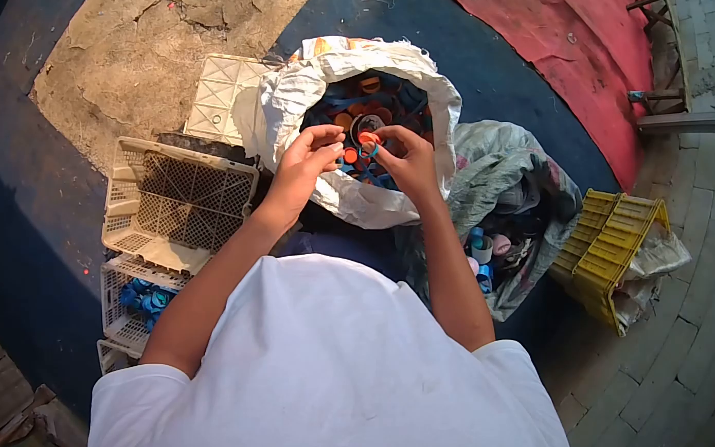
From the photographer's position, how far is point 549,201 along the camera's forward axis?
2.594ft

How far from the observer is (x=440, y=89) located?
503 mm

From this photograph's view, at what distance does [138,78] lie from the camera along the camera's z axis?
1174 mm

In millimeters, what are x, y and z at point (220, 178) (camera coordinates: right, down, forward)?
(-427, -143, 919)

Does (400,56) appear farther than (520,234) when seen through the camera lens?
No

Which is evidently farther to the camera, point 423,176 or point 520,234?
point 520,234

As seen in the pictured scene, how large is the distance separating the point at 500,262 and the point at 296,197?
2.413ft

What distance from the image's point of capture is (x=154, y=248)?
84.8 centimetres

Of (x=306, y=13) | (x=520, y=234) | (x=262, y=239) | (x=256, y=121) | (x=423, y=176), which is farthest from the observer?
(x=306, y=13)

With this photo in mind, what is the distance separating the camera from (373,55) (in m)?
0.469

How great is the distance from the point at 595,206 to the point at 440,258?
170.2 centimetres

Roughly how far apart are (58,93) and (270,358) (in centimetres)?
197.6

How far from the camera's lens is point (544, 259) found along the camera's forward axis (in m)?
0.801

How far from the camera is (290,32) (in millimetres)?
1257

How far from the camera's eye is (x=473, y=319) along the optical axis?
1.355ft

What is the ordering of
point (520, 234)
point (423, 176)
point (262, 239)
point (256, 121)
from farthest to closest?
point (520, 234), point (256, 121), point (423, 176), point (262, 239)

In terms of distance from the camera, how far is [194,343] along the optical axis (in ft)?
1.099

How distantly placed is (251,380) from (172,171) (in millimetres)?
923

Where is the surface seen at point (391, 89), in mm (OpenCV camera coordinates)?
(78, -272, 605)

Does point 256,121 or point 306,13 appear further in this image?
point 306,13

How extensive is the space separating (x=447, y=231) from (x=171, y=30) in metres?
1.613

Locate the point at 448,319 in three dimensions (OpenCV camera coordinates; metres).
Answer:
(0.134, 0.137, 0.427)

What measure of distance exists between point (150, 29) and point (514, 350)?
188.7 centimetres
